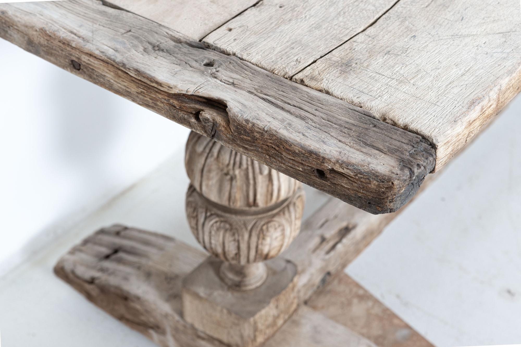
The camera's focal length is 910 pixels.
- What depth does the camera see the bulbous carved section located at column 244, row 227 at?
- 1.35 m
